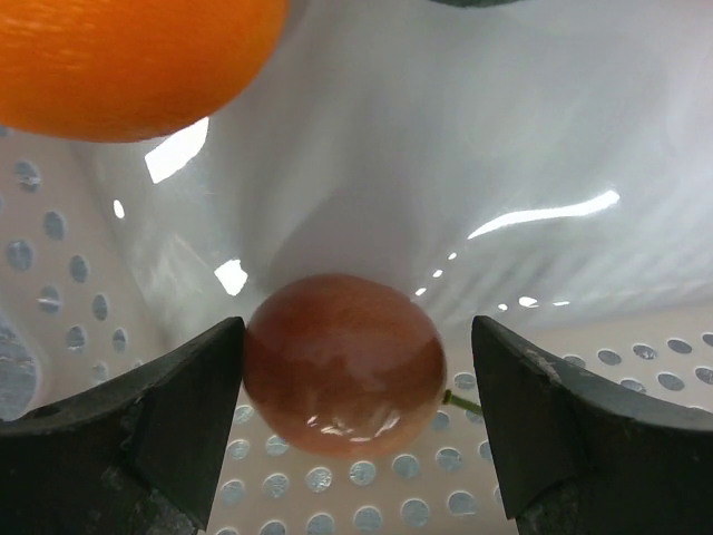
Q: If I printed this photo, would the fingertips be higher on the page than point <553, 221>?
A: no
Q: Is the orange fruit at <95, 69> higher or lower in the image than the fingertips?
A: higher
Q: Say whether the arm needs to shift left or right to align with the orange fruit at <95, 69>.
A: left
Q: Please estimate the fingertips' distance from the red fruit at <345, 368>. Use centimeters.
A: 3.0
